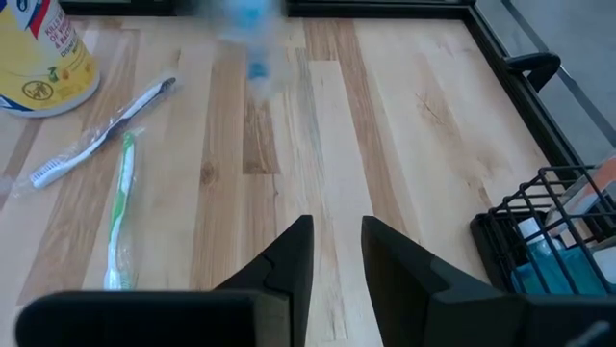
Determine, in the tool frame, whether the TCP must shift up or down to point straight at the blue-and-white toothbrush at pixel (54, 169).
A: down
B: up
A
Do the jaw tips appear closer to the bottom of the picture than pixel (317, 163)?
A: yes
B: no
A
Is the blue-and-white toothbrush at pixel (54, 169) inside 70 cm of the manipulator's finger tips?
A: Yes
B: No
A
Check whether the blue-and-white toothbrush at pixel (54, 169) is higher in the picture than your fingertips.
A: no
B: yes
B
